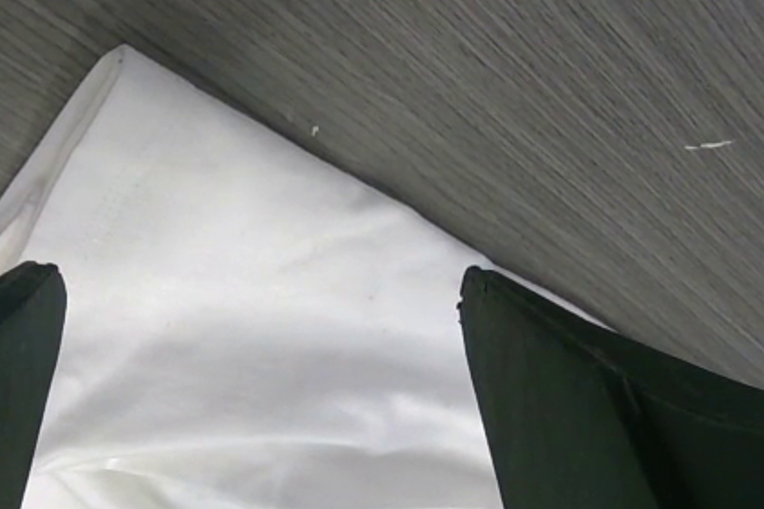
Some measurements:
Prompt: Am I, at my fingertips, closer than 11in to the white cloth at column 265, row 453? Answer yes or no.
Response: yes

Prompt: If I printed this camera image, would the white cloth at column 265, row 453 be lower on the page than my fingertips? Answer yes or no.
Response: yes

